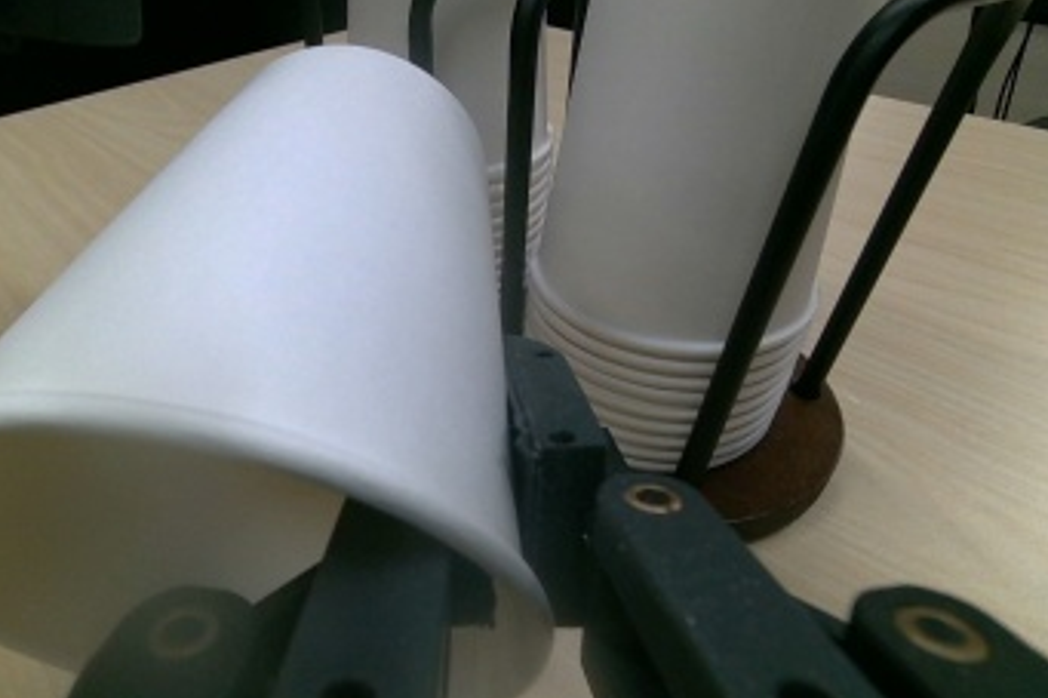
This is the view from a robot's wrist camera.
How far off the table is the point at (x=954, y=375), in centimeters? 0.0cm
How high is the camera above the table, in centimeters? 15.4cm
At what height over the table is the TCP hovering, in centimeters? 7.8cm
